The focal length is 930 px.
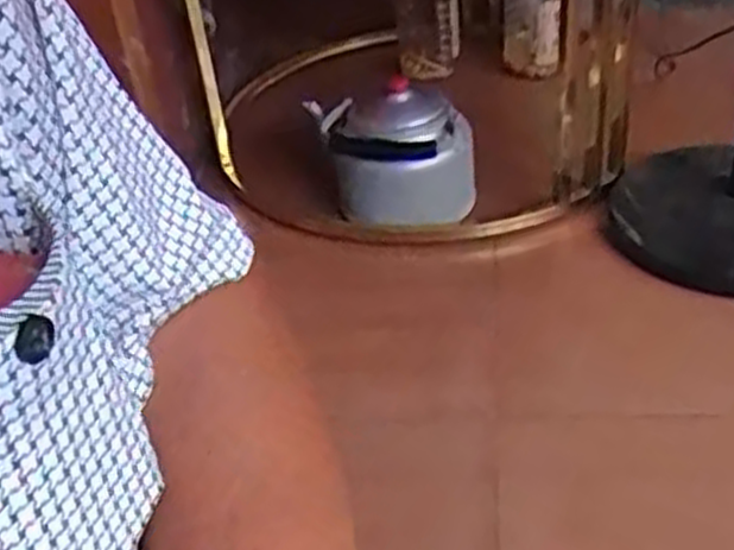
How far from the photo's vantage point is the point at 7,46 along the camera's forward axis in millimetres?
259

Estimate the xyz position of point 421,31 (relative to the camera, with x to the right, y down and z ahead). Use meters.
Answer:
(0.098, -0.443, 1.688)

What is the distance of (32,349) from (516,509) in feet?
2.819

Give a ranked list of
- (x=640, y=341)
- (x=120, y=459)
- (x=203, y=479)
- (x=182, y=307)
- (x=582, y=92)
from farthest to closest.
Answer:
1. (x=582, y=92)
2. (x=640, y=341)
3. (x=182, y=307)
4. (x=203, y=479)
5. (x=120, y=459)

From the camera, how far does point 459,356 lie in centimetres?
116.7

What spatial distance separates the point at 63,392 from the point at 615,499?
2.908 ft

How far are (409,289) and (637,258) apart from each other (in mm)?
318

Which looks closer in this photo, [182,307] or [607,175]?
[182,307]

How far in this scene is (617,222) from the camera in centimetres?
135.6

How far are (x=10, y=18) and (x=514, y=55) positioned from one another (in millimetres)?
1556

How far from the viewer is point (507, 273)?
1265 millimetres

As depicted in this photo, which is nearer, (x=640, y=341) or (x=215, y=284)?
(x=215, y=284)

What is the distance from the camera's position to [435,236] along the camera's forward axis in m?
1.341

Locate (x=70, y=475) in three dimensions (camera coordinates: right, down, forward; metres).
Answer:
(-0.076, 0.051, 0.239)

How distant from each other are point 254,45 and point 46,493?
67.07 inches

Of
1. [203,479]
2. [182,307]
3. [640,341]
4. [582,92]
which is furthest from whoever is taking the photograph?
[582,92]

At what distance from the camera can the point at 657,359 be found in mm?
1124

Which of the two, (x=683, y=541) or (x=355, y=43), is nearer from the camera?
(x=683, y=541)

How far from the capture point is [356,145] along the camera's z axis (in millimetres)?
1310

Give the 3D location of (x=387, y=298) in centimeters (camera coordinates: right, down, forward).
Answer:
(2.9, 3.3, 128.1)

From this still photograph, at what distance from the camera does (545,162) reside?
1.446 metres

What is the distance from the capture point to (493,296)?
1235 millimetres

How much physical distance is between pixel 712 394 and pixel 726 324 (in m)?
0.116
